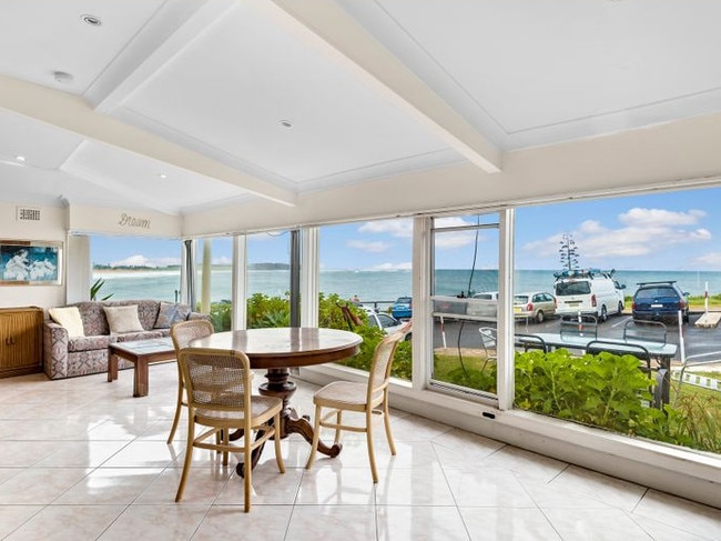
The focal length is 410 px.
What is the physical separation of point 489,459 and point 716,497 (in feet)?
4.22

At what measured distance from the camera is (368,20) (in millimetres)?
2055

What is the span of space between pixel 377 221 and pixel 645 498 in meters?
3.12

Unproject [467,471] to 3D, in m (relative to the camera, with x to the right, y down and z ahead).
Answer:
(0.74, 1.38, 2.85)

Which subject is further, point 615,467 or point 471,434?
point 471,434

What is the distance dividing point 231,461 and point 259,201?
3533mm

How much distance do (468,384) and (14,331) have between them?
215 inches

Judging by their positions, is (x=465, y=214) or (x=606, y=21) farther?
(x=465, y=214)

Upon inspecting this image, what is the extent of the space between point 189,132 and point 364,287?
247 cm

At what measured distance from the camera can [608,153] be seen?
8.96 feet

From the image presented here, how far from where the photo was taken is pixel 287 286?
5.59 m

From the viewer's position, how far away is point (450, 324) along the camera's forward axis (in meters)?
3.87

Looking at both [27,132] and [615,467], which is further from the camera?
[27,132]

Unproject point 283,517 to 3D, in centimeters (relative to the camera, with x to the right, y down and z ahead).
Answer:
(-43, 137, 231)

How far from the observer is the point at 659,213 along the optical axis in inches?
109

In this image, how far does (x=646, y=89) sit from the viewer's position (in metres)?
2.29

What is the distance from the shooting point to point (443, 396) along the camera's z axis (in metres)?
3.73

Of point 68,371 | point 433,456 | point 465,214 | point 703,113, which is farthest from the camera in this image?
point 68,371

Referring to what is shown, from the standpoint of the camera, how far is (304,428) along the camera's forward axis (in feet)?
10.5

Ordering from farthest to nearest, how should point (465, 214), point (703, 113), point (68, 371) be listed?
1. point (68, 371)
2. point (465, 214)
3. point (703, 113)

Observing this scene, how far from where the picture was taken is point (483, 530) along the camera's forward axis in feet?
7.25

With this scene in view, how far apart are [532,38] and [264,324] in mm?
4957

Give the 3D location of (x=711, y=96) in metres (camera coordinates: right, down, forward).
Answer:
(1.92, -0.95, 2.27)
